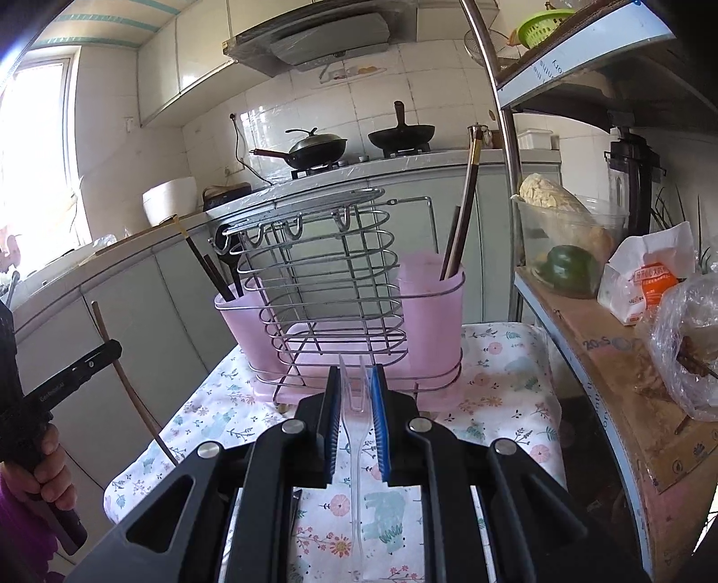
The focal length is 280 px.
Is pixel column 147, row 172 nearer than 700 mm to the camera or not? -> No
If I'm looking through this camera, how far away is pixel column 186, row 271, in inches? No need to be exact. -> 39 in
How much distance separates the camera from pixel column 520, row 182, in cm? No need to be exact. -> 45 cm
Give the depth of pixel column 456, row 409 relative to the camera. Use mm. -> 285 mm
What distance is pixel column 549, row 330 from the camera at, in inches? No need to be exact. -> 15 in
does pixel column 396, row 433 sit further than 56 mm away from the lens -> Yes
